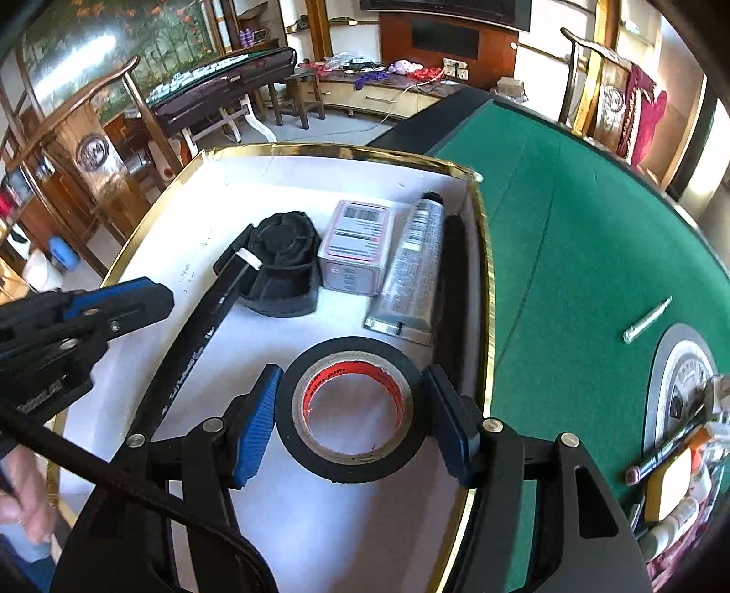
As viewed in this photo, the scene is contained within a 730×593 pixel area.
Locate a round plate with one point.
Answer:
(675, 379)

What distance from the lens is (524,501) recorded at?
0.104 metres

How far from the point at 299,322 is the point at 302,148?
130 millimetres

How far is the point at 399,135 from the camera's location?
280mm

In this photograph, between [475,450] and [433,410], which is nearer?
[475,450]

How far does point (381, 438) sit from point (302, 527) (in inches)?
2.54

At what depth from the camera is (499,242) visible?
0.637ft

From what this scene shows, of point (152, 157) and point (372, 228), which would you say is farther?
point (152, 157)

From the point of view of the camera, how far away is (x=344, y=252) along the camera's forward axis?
145mm

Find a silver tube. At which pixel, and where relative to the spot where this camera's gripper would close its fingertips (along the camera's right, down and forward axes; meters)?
(411,269), offset (0.034, -0.054, 0.031)

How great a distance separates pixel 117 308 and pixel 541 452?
0.170 m

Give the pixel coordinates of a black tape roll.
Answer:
(347,351)

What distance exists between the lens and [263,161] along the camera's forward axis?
19.6cm

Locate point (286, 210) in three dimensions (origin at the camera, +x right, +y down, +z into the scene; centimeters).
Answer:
(-4.8, -6.8, 20.2)

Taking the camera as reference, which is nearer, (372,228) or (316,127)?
(372,228)

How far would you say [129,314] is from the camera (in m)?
0.098

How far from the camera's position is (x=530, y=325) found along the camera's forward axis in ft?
0.517

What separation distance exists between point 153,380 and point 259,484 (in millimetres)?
80

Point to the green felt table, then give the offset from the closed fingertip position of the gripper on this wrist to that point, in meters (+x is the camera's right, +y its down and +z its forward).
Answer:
[570,228], offset (0.205, -0.103, 0.068)

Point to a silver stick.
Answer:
(648, 319)

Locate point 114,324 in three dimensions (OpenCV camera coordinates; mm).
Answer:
(-100, 10, 88)

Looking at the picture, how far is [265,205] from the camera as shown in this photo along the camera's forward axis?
8.05 inches
